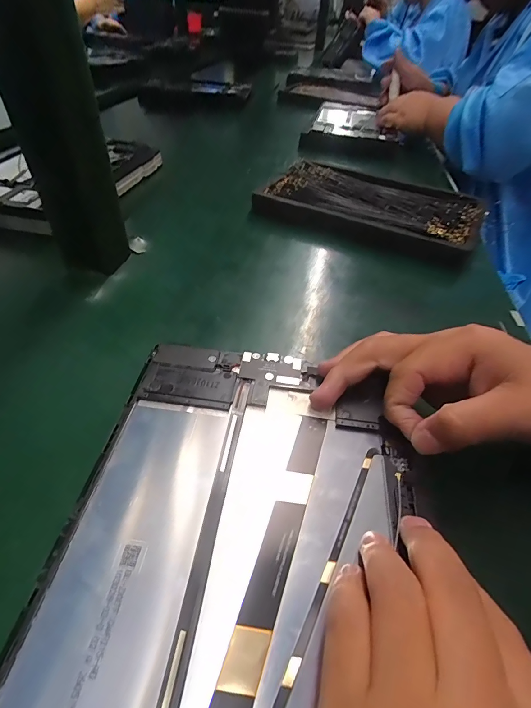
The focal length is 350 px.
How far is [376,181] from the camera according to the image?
0.474m

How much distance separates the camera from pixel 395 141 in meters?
0.610

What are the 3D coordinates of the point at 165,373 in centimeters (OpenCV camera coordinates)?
(-5.7, 1.1, 20.3)

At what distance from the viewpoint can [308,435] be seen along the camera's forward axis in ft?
0.604

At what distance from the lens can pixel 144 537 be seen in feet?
0.484

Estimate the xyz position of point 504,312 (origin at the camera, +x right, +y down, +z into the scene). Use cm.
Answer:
(20.8, -3.6, 30.8)

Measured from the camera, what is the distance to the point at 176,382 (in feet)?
0.654

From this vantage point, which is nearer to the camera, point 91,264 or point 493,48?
point 91,264

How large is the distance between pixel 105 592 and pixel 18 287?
1.362ft

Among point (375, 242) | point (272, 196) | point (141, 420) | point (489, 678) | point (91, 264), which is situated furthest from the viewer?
point (272, 196)

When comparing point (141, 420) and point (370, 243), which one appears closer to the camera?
point (141, 420)

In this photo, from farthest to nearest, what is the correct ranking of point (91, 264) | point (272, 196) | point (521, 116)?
1. point (521, 116)
2. point (272, 196)
3. point (91, 264)

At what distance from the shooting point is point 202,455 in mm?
173

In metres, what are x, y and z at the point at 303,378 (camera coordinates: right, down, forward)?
(0.023, 0.014, 0.212)

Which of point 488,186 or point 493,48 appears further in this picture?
point 493,48

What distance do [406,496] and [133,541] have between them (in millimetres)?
122

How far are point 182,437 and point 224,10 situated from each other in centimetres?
219.8

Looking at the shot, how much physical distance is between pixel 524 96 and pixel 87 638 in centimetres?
66.8

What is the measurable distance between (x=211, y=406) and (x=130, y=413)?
4.2 centimetres

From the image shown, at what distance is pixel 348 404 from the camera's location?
0.197 m

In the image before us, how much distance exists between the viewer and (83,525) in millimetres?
149

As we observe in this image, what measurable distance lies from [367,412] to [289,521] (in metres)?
0.074

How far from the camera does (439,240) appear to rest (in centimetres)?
34.8
